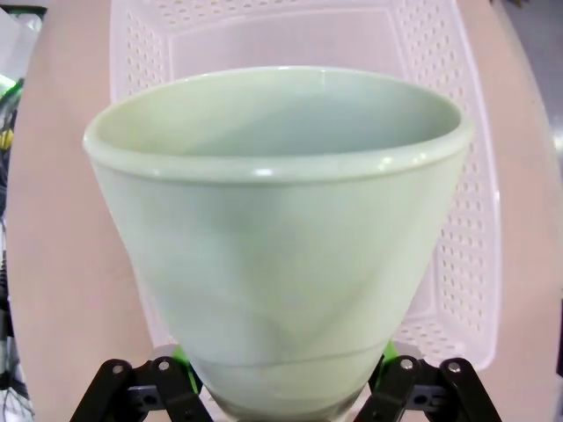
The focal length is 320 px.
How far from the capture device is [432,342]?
212mm

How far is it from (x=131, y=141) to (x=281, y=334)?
2.61 inches

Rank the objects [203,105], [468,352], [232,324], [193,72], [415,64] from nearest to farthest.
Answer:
[232,324] → [203,105] → [468,352] → [415,64] → [193,72]

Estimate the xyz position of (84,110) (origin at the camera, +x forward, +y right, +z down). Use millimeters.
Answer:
(265, -201, -114)

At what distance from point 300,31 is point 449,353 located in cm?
30.1

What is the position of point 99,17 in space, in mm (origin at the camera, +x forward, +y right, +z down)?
(276, -218, -245)

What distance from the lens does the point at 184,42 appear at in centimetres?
26.7

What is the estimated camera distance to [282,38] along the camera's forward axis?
26.4cm

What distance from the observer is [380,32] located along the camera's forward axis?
262 mm

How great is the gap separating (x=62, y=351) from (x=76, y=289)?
0.071m

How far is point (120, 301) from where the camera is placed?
0.247m

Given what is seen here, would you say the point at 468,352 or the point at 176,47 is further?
the point at 176,47

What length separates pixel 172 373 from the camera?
93 mm

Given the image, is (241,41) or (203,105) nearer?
(203,105)

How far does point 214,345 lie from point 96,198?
245mm

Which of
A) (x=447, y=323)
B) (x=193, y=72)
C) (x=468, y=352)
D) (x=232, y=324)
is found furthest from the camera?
(x=193, y=72)

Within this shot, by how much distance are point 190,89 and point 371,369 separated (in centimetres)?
11.0

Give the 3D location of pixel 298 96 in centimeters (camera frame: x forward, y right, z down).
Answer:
(11.0, 0.5, -4.7)

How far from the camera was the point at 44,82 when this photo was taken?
0.889 feet

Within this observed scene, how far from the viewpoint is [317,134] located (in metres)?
0.115

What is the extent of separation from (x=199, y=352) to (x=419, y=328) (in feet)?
0.688

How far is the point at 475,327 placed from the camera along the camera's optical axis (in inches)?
7.09
